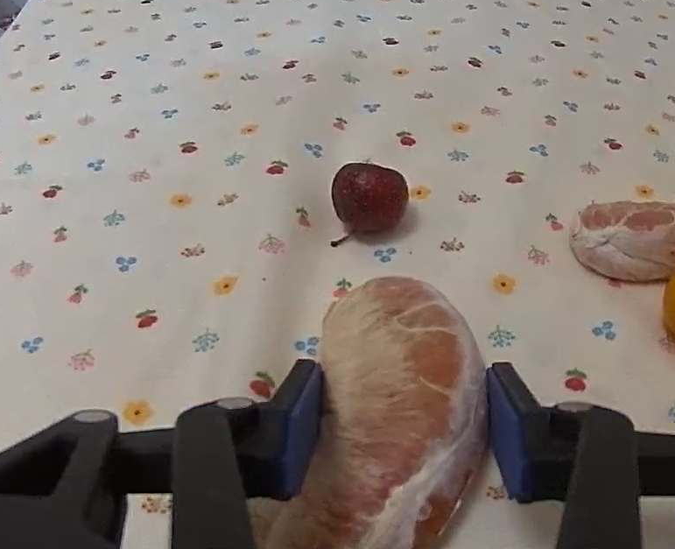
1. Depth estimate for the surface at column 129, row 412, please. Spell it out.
Seventeen centimetres
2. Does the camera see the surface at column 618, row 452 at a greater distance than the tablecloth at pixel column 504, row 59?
No
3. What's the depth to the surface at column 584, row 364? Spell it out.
Eighteen centimetres
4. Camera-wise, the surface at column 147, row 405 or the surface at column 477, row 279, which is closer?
The surface at column 147, row 405
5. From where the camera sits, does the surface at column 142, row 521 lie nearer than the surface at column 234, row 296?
Yes
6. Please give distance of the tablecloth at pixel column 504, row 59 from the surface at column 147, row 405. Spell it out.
Twenty-four centimetres
